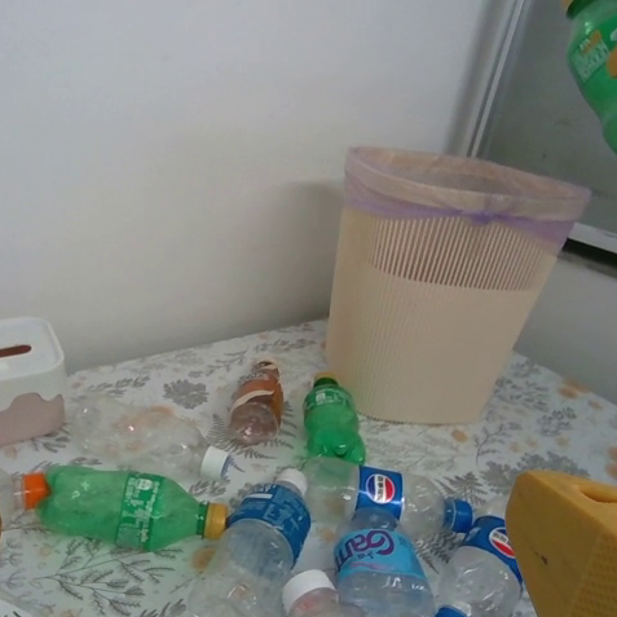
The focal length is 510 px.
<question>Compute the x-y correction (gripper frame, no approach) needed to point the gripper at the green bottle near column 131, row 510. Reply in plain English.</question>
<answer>Move 9.6 cm left and 25.7 cm down.</answer>
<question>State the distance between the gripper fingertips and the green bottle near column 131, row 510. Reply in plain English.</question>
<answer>approx 36.3 cm</answer>
